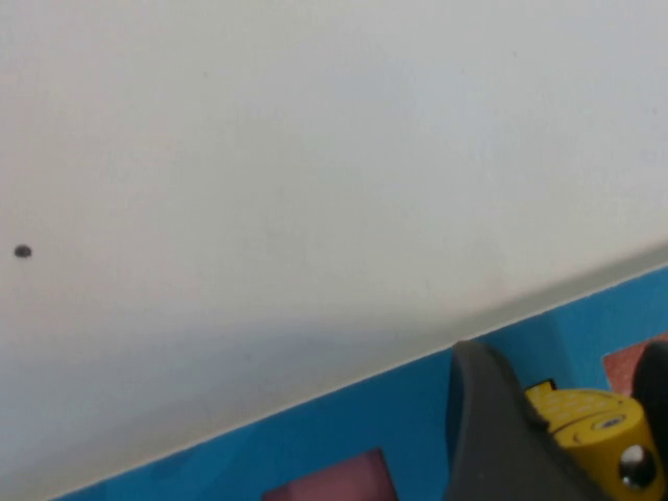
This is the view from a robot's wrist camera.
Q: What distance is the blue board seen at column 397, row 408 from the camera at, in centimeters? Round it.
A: 13
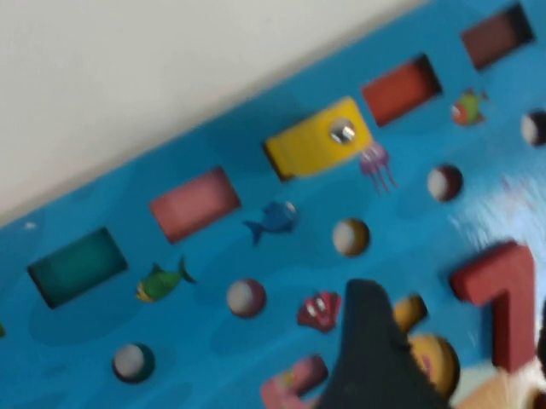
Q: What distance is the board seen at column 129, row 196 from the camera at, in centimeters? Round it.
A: 17
